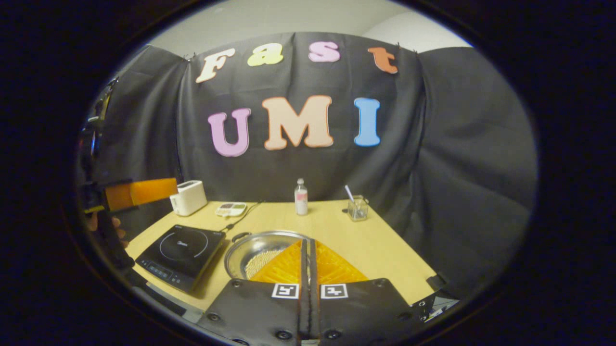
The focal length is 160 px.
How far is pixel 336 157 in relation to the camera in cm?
82.4

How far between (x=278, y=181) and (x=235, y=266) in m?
0.592

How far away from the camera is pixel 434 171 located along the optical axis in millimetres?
644

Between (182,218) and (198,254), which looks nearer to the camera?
(198,254)

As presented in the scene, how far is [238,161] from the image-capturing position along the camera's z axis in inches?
31.95

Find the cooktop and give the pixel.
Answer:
(183, 254)

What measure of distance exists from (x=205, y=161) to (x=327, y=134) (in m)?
0.757

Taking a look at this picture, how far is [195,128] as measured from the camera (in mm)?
729

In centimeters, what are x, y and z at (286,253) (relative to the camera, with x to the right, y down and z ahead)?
(-1.8, 7.0, 10.8)

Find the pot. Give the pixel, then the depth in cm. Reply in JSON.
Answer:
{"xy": [255, 250], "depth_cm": 41.8}

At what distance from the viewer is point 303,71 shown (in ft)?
2.185

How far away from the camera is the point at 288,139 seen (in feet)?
2.588

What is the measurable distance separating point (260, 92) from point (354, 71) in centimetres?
55.8

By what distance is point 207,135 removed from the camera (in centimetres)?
75.1

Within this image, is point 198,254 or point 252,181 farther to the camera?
point 252,181

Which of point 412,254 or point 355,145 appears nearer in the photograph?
point 412,254

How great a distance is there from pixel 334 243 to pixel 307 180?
1.459ft

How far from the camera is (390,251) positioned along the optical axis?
427 millimetres

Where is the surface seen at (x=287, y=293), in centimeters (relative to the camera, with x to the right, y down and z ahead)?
(-1.1, 6.8, 5.7)
